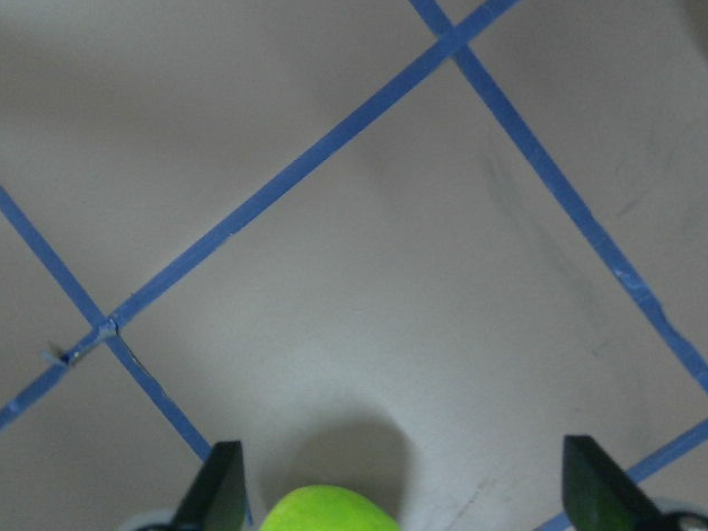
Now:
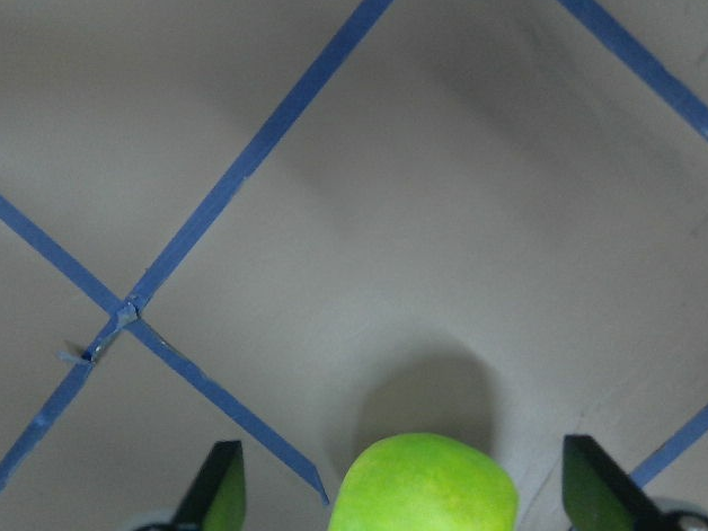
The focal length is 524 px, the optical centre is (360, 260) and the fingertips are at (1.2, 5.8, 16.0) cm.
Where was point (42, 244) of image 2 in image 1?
[43, 252]
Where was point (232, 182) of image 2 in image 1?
[220, 235]
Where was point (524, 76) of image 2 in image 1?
[477, 199]
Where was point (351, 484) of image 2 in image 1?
[269, 527]
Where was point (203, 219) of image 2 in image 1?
[189, 261]
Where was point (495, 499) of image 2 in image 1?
out of view
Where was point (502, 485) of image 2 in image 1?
out of view
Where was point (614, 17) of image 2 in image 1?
[558, 165]
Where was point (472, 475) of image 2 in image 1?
[376, 528]
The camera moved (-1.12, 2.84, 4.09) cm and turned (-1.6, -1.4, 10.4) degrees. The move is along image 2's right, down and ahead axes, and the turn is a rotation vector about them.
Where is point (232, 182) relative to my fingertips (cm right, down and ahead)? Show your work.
Match in image 1: (220, 235)
Lens distortion: small
Corrected for the turn = (220, 235) rotated by (1.6, 1.4, -10.4) degrees = (230, 245)
Disparity in y = 245 − 182 = 63 px
Pixels from centre = 245 − 260 = -15 px
Depth = (focal length × move down − pixels from centre × move ahead) / disparity = (524 × 2.84 − (-15) × 4.09) / 63 = (1488.16 − (-61.35)) / 63 = 1549.51 / 63 = 24.6 cm
Right of the camera = (x − centre x) × depth / focal length = (232 − 360) × 24.6 / 524 = -6.0 cm
Down from the camera = (y − centre y) × depth / focal length = (182 − 260) × 24.6 / 524 = -3.7 cm
From the fingertips = (right, down, depth) − fingertips = (-6.0, -3.7, 24.6) − (1.2, 5.8, 16.0) = (-7.2, -9.5, 8.6) cm
If I closed now, would that point be between the fingertips? no
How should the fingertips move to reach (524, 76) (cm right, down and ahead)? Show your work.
Match in image 1: (477, 199)
Lens distortion: small
Corrected for the turn = (477, 199) rotated by (1.6, 1.4, -10.4) degrees = (477, 162)
Disparity in y = 162 − 76 = 86 px
Pixels from centre = 162 − 260 = -98 px
Depth = (focal length × move down − pixels from centre × move ahead) / disparity = (524 × 2.84 − (-98) × 4.09) / 86 = (1488.16 − (-400.82)) / 86 = 1888.98 / 86 = 22.0 cm
Right of the camera = (x − centre x) × depth / focal length = (524 − 360) × 22.0 / 524 = 6.9 cm
Down from the camera = (y − centre y) × depth / focal length = (76 − 260) × 22.0 / 524 = -7.7 cm
From the fingertips = (right, down, depth) − fingertips = (6.9, -7.7, 22.0) − (1.2, 5.8, 16.0) = (5.7, -13.5, 6.0) cm
If I closed now, would that point be between the fingertips? no
